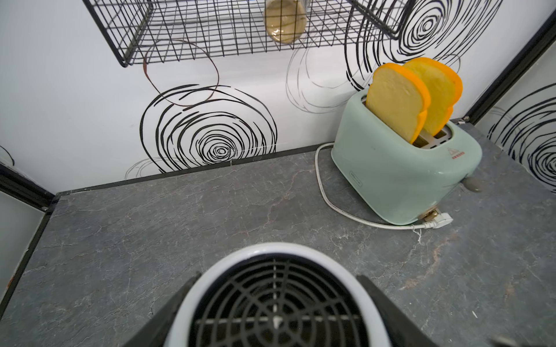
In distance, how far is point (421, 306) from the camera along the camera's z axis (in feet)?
1.056

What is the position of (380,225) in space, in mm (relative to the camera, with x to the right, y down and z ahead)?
(210, 95, 390)

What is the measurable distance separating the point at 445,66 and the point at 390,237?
11.19 inches

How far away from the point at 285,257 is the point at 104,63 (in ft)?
1.377

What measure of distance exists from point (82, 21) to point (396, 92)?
1.517 ft

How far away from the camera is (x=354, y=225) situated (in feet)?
1.321

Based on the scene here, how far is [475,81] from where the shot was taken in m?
0.516

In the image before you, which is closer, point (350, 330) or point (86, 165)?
point (350, 330)

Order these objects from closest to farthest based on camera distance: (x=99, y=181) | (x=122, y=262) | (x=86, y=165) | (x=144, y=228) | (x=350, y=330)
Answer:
1. (x=350, y=330)
2. (x=122, y=262)
3. (x=144, y=228)
4. (x=86, y=165)
5. (x=99, y=181)

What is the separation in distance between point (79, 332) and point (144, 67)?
0.420m

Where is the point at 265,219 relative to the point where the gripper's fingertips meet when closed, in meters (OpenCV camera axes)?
(-0.023, 0.037, 0.318)

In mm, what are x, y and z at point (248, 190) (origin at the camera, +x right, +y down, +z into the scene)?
(-65, 33, 454)

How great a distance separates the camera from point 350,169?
0.423 meters

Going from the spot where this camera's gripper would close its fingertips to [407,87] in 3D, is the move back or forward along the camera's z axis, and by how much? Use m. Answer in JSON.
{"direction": "forward", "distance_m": 0.177}

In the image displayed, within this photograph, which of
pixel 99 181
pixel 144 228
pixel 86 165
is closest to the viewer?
pixel 144 228

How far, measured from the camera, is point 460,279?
1.127 ft

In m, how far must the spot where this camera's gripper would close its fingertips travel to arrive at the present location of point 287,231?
0.309

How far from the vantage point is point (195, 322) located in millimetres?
63

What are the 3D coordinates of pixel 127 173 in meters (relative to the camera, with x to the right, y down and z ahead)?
(-0.376, -0.004, 0.490)

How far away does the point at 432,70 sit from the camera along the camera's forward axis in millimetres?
279

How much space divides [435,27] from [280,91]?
0.330 m

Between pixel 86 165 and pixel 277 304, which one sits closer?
pixel 277 304

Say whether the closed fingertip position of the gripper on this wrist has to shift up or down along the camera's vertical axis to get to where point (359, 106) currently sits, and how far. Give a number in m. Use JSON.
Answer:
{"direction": "up", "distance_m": 0.170}

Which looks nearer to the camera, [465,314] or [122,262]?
[465,314]

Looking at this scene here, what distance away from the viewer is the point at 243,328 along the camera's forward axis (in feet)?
0.204

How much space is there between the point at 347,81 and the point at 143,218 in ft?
1.749

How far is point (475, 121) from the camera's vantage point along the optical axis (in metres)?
0.599
